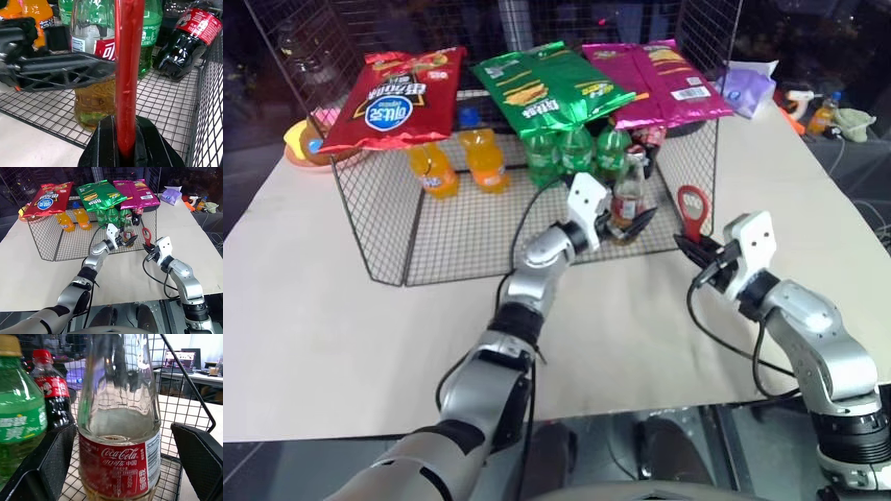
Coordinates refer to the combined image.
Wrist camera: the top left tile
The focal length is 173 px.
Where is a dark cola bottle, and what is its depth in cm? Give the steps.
Position in the image: (187, 36)
Endpoints: (176, 25), (207, 46)
Size in pixels = √((207 - 176)² + (46 - 25)²) = 37 px
Real size ≈ 5.6 cm
Distance = focal length · real size / size in pixels = 173 · 5.6 / 37 = 26.2 cm
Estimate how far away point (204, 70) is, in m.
0.310
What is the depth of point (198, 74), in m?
0.311
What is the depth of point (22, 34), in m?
0.136
